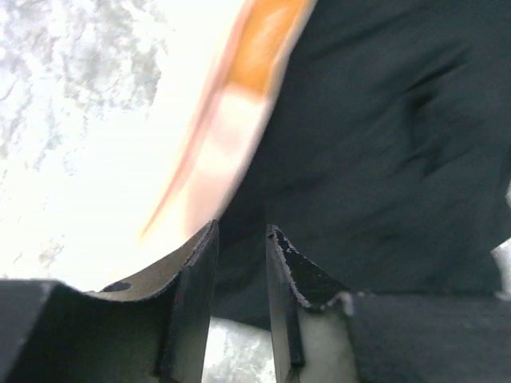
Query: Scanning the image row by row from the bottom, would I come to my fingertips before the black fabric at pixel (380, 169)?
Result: yes
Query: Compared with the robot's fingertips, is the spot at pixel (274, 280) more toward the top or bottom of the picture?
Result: bottom
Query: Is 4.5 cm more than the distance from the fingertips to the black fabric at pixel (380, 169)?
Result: no
